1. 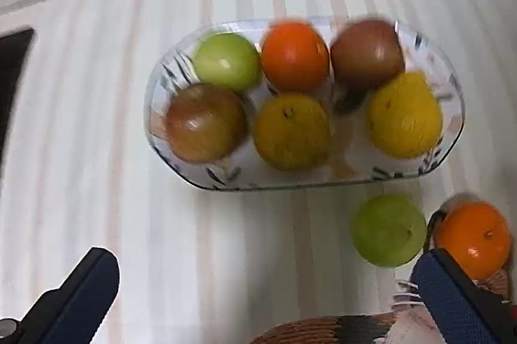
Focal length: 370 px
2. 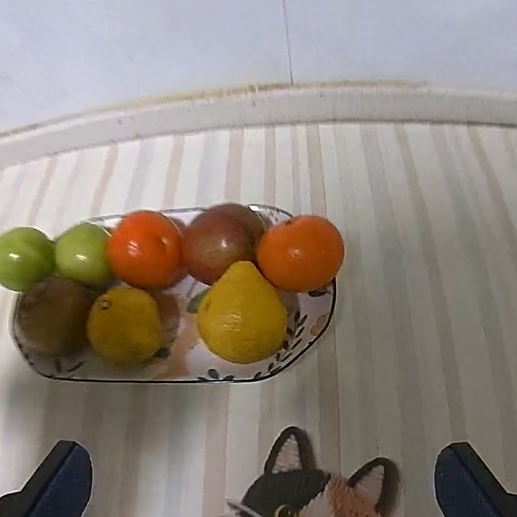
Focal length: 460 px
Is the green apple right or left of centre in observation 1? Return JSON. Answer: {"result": "right"}
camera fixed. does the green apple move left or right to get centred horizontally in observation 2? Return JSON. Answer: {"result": "right"}
